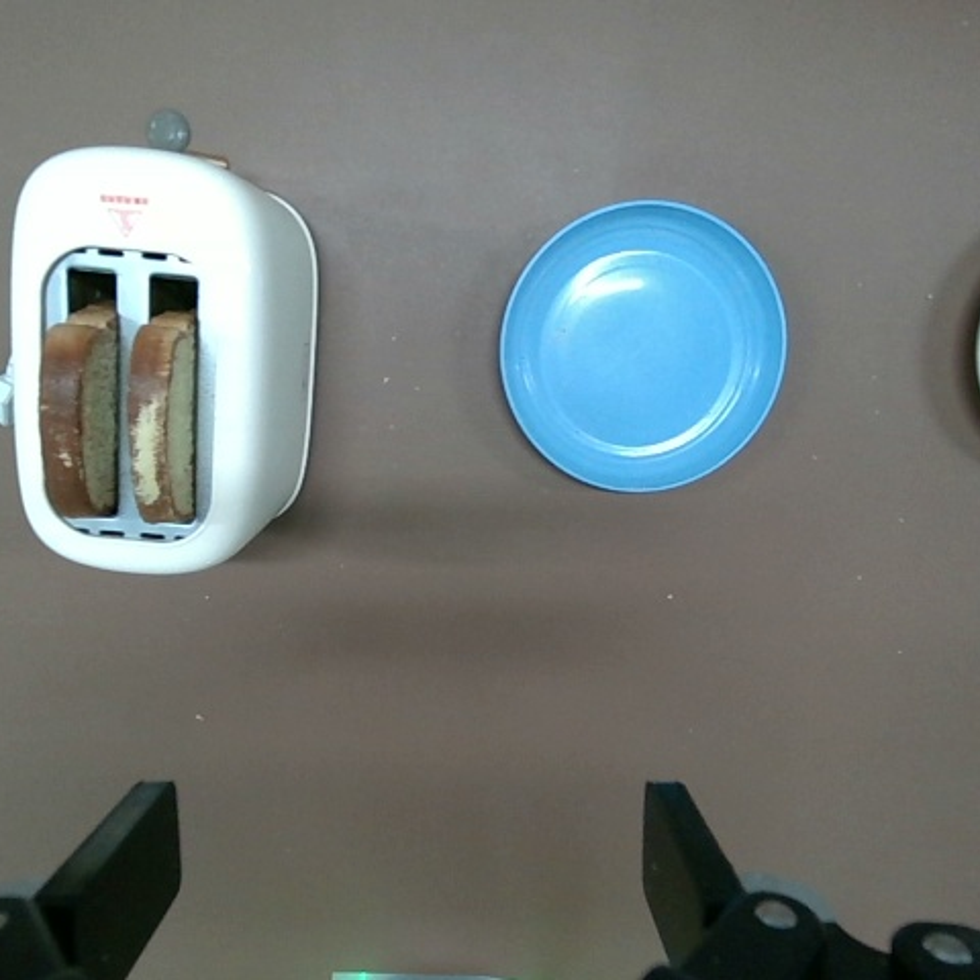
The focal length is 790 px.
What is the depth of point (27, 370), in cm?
40.3
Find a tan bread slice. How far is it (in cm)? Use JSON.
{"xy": [78, 362], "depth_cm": 37.0}
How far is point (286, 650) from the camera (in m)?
0.609
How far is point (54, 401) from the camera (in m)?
0.370
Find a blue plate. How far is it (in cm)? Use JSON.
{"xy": [646, 337], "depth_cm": 55.5}
